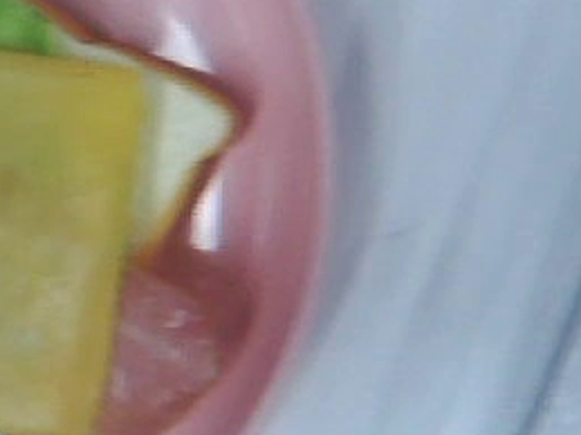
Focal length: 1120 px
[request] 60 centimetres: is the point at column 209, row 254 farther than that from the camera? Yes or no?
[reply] No
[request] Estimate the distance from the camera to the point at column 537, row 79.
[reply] About 26.7 centimetres
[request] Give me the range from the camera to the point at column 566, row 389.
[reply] About 27.7 centimetres
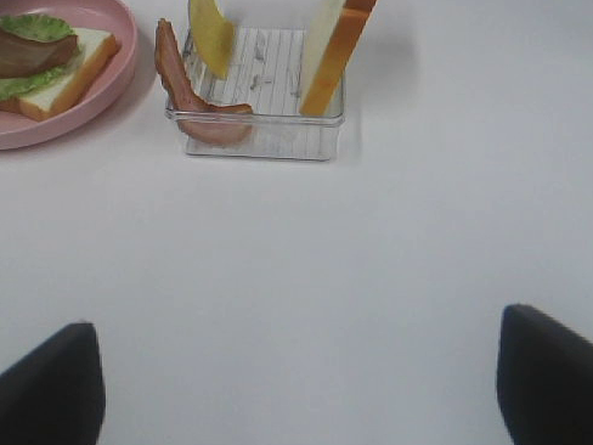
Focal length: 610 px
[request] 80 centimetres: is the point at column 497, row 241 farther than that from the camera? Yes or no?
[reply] No
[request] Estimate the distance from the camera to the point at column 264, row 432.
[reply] About 34.8 centimetres
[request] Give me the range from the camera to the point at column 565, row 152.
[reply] About 47.7 centimetres
